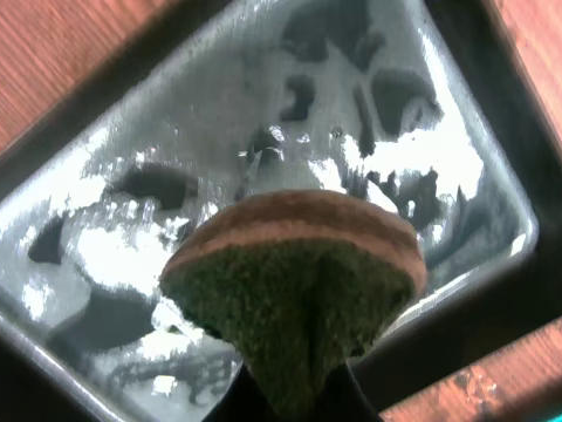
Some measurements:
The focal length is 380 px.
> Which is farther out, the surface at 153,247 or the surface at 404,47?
the surface at 153,247
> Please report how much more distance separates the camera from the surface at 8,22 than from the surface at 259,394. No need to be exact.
100 mm
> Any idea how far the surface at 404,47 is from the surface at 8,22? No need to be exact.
166 mm
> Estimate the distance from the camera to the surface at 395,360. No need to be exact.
195 mm
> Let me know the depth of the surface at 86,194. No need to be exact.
180 mm
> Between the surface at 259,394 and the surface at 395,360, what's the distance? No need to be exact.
154 mm
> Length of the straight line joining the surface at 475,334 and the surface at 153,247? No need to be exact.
161 mm
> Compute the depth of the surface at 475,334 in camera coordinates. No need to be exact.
176 mm
